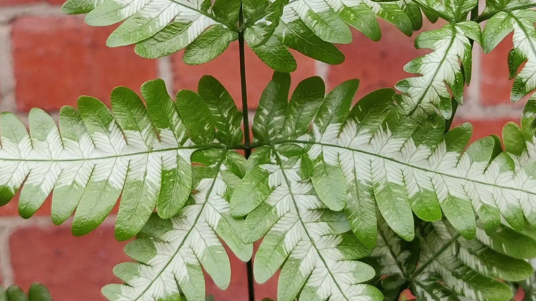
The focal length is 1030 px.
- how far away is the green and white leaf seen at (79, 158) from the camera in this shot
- Roughly 19.3 inches
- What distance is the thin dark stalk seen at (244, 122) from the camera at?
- Roughly 21.3 inches
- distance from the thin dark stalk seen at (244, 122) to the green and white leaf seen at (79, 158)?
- Roughly 3.6 inches
